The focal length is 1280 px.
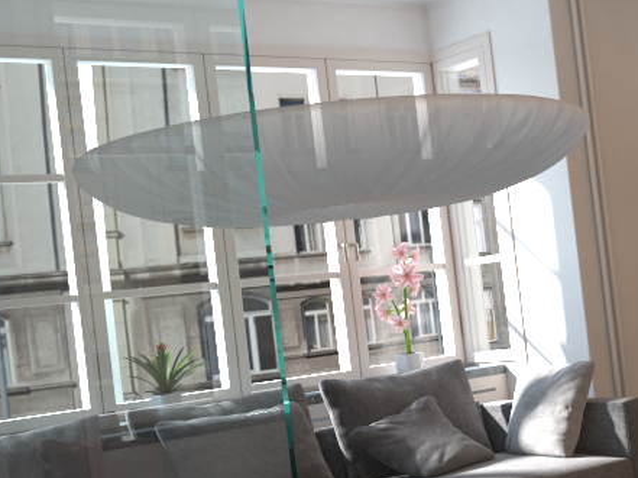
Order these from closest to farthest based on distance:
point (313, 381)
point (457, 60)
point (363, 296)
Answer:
point (313, 381)
point (457, 60)
point (363, 296)

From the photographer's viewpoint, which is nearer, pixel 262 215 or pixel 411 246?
pixel 262 215

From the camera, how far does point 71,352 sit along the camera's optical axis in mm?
2449

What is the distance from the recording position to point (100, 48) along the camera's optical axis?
226 centimetres

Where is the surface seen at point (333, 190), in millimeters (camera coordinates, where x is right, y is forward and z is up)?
(39, 3284, 123)

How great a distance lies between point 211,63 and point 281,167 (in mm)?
1197

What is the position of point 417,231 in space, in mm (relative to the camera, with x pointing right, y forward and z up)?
(4280, 55584, 345)

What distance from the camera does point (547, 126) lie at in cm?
329

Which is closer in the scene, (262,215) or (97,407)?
(262,215)

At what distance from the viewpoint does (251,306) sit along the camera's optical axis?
74.5 inches

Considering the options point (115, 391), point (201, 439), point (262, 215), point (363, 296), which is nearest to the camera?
point (262, 215)

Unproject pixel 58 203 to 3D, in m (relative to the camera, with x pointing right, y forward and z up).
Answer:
(-0.48, 2.45, 0.06)

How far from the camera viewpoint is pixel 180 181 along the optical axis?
6.72 ft

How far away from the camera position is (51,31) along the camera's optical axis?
7.96 ft

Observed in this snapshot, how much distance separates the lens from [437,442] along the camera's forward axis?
5.50 metres

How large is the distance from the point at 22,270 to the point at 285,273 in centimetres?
5255

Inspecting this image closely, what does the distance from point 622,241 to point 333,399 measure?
1738 mm

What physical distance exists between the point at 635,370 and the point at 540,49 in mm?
1666

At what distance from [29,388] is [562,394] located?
339 cm

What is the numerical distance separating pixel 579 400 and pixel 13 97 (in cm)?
354

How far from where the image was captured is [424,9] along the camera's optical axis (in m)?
7.03

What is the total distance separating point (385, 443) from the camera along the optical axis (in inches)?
217

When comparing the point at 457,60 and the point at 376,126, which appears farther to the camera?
the point at 457,60
